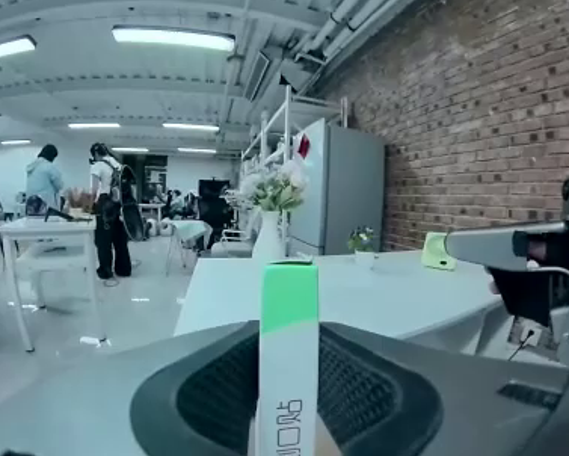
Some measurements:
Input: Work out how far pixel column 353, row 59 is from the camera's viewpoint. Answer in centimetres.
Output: Approx. 183.0 centimetres.
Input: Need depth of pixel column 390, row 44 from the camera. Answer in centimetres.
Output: Approx. 139.0 centimetres.
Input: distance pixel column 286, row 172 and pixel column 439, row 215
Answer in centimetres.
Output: Approx. 110.3 centimetres.
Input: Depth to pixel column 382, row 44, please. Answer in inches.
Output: Approx. 57.6 inches.
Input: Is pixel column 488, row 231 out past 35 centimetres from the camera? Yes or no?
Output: No.
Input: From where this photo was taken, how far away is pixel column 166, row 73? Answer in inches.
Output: Approx. 108.5 inches.
